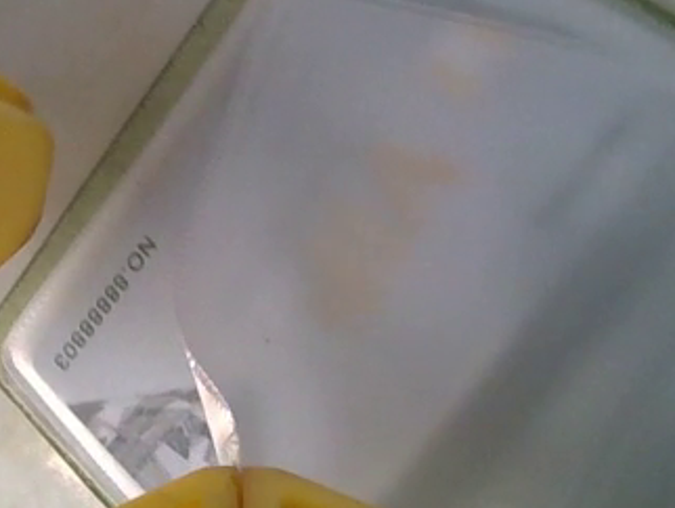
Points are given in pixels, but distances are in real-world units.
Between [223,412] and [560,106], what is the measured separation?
68 mm

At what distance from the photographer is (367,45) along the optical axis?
5.04 inches

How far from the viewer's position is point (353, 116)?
5.03 inches

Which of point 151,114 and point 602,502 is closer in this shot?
point 602,502

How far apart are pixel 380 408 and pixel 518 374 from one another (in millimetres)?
20

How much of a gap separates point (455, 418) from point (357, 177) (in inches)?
1.49

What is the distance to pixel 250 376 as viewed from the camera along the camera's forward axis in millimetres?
128

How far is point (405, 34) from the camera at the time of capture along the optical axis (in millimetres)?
127

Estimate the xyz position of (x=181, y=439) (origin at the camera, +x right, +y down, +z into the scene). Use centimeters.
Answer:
(-2.5, 2.9, 13.0)

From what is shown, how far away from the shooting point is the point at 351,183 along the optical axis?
127 mm

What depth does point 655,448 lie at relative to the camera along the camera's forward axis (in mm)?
115

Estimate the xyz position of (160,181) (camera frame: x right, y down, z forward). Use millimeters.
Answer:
(-30, -12, 134)

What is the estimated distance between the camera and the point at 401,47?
12.7cm

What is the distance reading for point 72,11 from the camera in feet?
0.463

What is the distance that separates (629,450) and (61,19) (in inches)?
4.47

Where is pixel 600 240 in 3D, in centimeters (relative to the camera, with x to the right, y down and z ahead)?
(3.6, -0.2, 11.8)

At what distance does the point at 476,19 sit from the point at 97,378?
3.25 inches

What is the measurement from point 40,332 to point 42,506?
1.13 inches

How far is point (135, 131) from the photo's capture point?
0.447 ft
